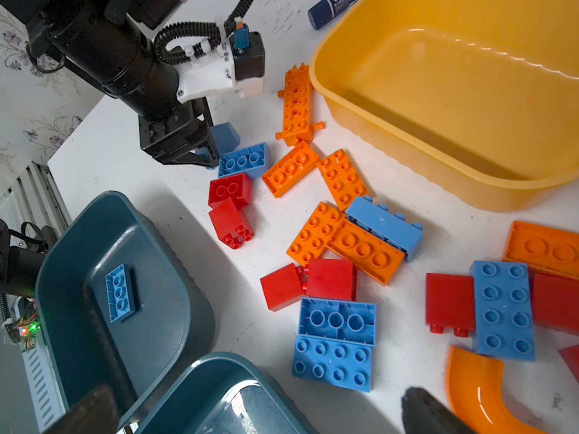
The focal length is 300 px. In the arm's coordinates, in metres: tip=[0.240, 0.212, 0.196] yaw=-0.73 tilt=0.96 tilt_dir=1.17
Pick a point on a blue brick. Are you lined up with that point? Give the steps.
Blue brick: pixel (501, 280)
Spot straight below the gripper: (341, 384)
Gap right in the image ≈ 0.123 m
Gap up in the image ≈ 0.064 m
Image right, in the arm's axes = (cos(yaw), sin(yaw)) = (cos(-0.73), sin(-0.73)) = (0.745, -0.667)
Image up, in the arm's axes = (-sin(yaw), cos(yaw)) = (0.667, 0.745)
Move = gap right × image right + gap up × image up = 0.123 × (0.745, -0.667) + 0.064 × (0.667, 0.745) = (0.134, -0.034) m
New position = tip + move = (0.240, 0.212) + (0.134, -0.034) = (0.374, 0.178) m
Length of the move = √(0.134² + (-0.034)²) = 0.138 m
Lined up (within 0.02 m)? 0.138 ≥ 0.02, so no
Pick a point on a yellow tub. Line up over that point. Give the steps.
Yellow tub: pixel (495, 75)
Spot straight below the gripper: (341, 384)
Gap right in the image ≈ 0.174 m
Gap up in the image ≈ 0.250 m
Image right, in the arm's axes = (cos(yaw), sin(yaw)) = (cos(-0.73), sin(-0.73)) = (0.745, -0.667)
Image up, in the arm's axes = (-sin(yaw), cos(yaw)) = (0.667, 0.745)
Move = gap right × image right + gap up × image up = 0.174 × (0.745, -0.667) + 0.250 × (0.667, 0.745) = (0.296, 0.070) m
New position = tip + move = (0.240, 0.212) + (0.296, 0.070) = (0.536, 0.282) m
Length of the move = √(0.296² + 0.070²) = 0.304 m
Lined up already (within 0.02 m)? 0.304 ≥ 0.02, so no
